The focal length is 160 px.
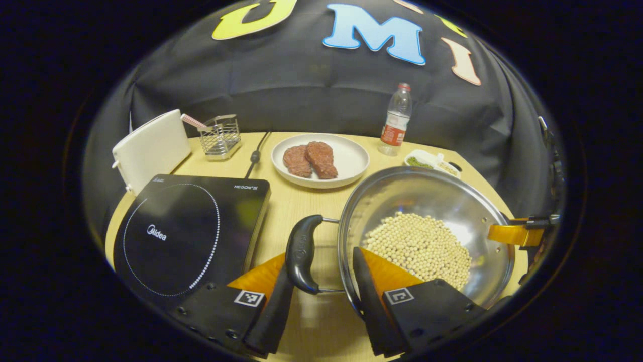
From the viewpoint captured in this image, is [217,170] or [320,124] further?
[320,124]

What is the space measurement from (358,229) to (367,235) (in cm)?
2.3

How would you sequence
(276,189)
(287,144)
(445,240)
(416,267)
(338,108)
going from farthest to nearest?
(338,108) > (287,144) > (276,189) > (445,240) > (416,267)

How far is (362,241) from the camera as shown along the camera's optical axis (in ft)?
0.616

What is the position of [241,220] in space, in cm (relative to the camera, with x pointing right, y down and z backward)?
(-9.1, 4.7, -16.2)

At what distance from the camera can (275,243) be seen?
20.0cm

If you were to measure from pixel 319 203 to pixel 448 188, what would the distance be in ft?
0.768

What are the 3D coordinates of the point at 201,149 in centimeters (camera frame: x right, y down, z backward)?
(-38.3, -12.4, -39.8)

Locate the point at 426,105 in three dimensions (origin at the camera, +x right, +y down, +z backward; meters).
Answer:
(0.363, -0.307, -0.407)

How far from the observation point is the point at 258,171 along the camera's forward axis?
1.066ft

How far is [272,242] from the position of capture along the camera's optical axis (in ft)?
0.660

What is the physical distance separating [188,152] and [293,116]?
1.164 ft

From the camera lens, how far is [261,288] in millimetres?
77

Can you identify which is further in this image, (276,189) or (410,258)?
(276,189)

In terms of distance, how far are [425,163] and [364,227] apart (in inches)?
12.23

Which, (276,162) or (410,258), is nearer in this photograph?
(410,258)

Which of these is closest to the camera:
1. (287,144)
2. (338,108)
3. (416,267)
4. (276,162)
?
(416,267)

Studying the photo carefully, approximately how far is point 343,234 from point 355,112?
45.9 cm

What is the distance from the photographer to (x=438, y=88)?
353 millimetres

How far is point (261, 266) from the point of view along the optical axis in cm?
10.8

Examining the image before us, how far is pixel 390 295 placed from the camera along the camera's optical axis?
61mm

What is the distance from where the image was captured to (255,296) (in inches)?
2.46

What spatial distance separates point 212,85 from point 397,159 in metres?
0.636
